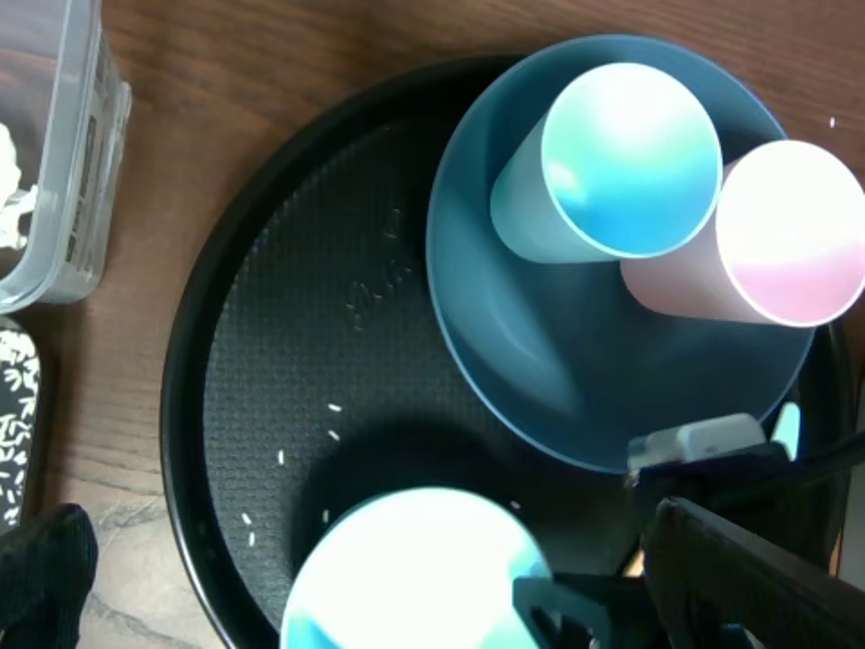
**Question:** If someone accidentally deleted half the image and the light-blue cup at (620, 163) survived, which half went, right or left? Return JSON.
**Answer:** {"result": "left"}

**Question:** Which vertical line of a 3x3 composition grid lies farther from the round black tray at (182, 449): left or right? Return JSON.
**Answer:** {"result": "right"}

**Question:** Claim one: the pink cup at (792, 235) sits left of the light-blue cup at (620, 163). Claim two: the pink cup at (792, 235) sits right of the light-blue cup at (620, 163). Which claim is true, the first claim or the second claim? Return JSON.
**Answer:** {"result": "the second claim"}

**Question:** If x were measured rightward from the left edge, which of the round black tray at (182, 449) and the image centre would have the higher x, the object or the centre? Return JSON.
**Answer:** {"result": "the centre"}

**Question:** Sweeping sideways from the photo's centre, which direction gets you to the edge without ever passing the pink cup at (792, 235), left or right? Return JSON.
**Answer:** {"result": "left"}

